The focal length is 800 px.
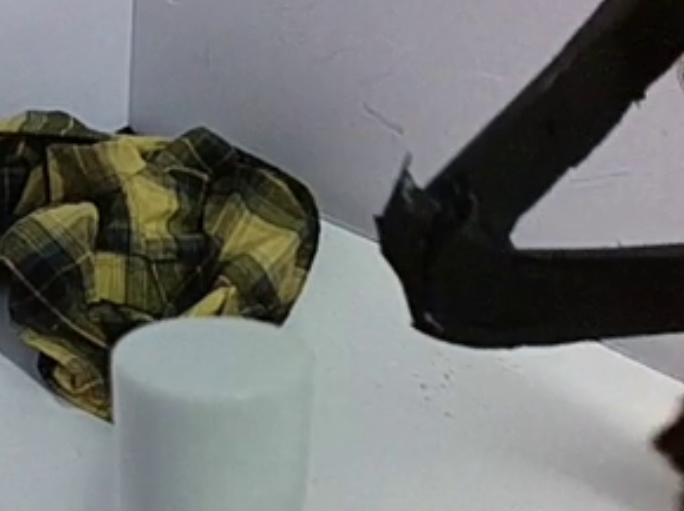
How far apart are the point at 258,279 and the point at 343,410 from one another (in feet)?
0.43

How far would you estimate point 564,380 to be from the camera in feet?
2.17

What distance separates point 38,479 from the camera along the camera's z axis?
19.10 inches

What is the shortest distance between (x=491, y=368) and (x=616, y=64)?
0.57 meters

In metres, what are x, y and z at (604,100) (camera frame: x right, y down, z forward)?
(0.037, -0.021, 0.107)

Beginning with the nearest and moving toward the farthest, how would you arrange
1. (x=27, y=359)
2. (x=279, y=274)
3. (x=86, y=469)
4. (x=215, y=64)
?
(x=86, y=469)
(x=27, y=359)
(x=279, y=274)
(x=215, y=64)

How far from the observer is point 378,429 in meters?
0.58

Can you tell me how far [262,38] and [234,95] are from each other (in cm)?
7.4

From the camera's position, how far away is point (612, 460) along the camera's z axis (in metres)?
0.59

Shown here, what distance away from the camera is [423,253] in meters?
0.10

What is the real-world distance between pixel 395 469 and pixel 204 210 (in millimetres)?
270

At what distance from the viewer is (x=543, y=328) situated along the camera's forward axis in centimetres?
11.0

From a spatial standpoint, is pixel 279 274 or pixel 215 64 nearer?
pixel 279 274

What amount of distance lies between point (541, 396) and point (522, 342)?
557 mm

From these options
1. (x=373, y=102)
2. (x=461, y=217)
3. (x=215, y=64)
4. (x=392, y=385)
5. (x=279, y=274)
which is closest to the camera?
(x=461, y=217)

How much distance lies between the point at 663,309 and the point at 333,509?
431 millimetres

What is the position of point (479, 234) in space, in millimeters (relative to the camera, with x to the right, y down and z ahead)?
(18, -3, 104)

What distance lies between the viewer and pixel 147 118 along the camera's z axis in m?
0.89

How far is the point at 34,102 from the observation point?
750 mm

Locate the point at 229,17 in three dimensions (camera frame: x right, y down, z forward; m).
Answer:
(-0.108, -0.239, 0.778)

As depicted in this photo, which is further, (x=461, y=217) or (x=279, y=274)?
(x=279, y=274)

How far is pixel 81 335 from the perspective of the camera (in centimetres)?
54.8

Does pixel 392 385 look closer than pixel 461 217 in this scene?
No
